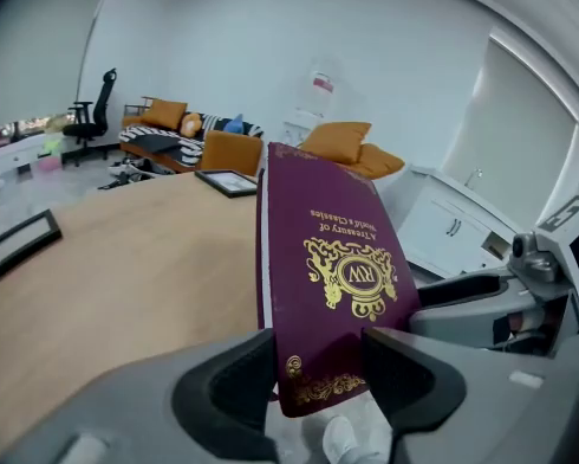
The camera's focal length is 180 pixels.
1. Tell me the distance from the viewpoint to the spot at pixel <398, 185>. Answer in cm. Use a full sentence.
Relative to the camera, the spot at pixel <398, 185> sits at a depth of 129.9 cm.
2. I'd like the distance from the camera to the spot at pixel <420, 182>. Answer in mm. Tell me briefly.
The spot at pixel <420, 182> sits 936 mm from the camera.
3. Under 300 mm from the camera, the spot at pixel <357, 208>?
Yes.
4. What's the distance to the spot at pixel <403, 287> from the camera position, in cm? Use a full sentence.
Looking through the camera, the spot at pixel <403, 287> is about 11.2 cm away.
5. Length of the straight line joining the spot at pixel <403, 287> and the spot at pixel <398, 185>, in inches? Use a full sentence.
The estimated distance from the spot at pixel <398, 185> to the spot at pixel <403, 287> is 59.2 in.
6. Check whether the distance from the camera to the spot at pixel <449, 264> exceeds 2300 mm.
No.
